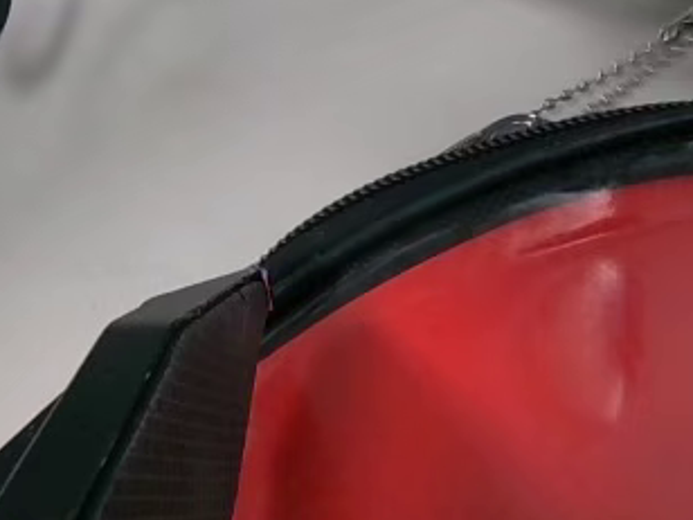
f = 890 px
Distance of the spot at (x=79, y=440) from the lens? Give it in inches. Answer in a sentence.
From where the picture was taken, the spot at (x=79, y=440) is about 2.7 inches away.
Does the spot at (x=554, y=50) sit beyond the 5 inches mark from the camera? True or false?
True
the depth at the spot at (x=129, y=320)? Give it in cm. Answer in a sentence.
The distance from the camera to the spot at (x=129, y=320) is 8.3 centimeters.
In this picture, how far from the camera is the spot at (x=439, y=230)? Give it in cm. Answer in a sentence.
Along the camera's viewing axis, the spot at (x=439, y=230) is 12.3 centimeters out.
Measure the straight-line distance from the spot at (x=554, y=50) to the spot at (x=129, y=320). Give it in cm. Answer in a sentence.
The segment joining the spot at (x=554, y=50) and the spot at (x=129, y=320) has a length of 10.6 centimeters.
